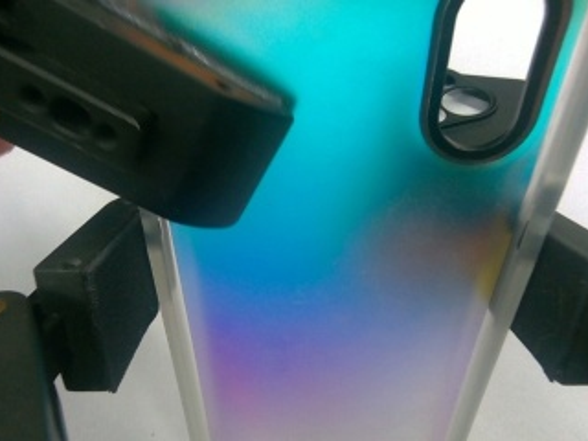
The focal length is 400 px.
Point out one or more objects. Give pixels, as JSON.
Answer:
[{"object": "case", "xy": [342, 228]}]

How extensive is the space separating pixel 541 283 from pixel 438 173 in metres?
0.035

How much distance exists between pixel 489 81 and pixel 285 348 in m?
0.256

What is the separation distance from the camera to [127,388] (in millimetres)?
187

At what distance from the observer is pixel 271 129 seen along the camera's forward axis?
59 millimetres

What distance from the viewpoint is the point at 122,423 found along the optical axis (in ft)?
0.585

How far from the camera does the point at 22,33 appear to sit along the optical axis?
5.0cm

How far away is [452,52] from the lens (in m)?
0.311

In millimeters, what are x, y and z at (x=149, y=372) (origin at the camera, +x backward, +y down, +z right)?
(-191, 73, -69)

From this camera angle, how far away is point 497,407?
6.30 inches

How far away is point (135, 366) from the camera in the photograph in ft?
0.635

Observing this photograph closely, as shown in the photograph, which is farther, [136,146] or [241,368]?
[241,368]

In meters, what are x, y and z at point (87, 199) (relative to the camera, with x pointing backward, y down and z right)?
(-0.269, -0.014, -0.140)

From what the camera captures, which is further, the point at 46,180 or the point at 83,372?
the point at 46,180

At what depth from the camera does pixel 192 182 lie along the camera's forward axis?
0.189 feet

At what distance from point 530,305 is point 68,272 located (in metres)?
0.085

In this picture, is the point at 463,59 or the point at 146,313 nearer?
the point at 146,313
